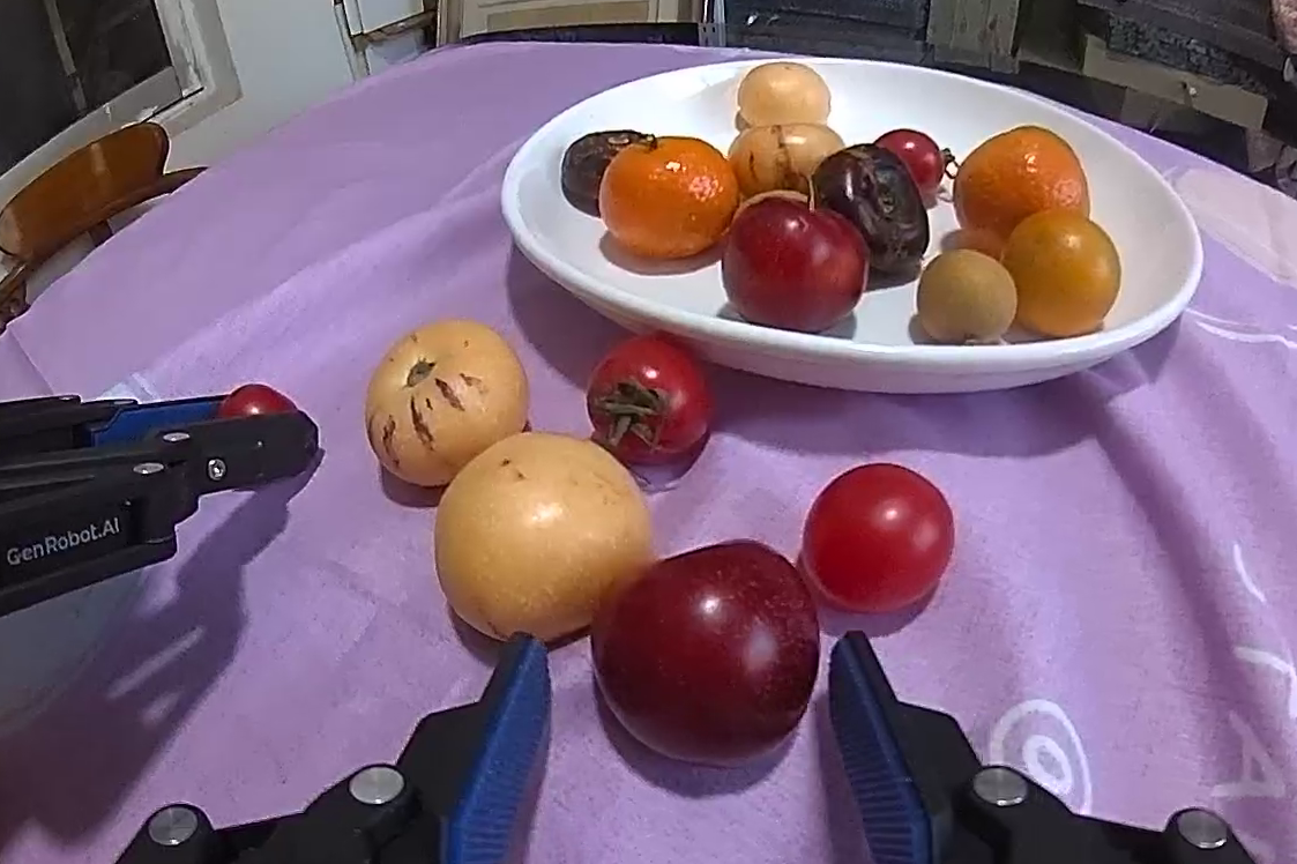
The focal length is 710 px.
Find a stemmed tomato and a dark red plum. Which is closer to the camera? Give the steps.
Stemmed tomato: pixel (650, 399), depth ≈ 16.1 cm
Dark red plum: pixel (708, 649), depth ≈ 11.0 cm
Depths: 11.0 < 16.1
Closer to the camera: dark red plum
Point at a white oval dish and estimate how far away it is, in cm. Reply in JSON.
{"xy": [1147, 269], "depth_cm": 19.8}
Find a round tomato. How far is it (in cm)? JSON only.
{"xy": [878, 535], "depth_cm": 13.5}
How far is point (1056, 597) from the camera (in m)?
0.14
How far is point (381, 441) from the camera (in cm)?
16.7
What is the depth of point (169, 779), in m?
0.13
